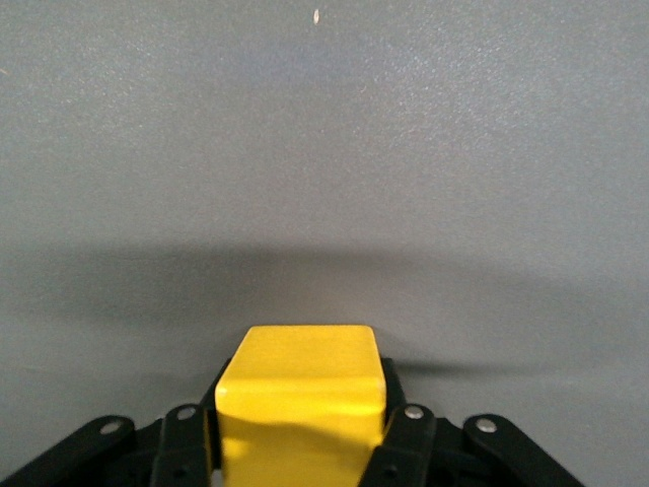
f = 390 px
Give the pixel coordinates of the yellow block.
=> (303, 401)
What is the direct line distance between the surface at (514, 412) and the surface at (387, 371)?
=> ~6.6 cm.
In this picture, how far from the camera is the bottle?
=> I don't see the bottle anywhere in the frame.
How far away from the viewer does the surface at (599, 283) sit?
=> ~15.6 cm.
